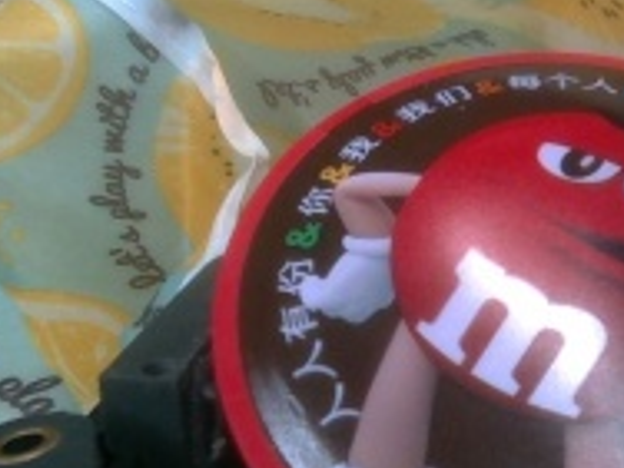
Determine whether the candy jar seen at 579,336 is positioned at a distance of less than 30 millimetres from the camera. Return a boolean. (Use 'absent' if it's out of view.) Answer: False
The point at 217,164 or the point at 572,18: which one is farther away from the camera? Answer: The point at 217,164 is further away.
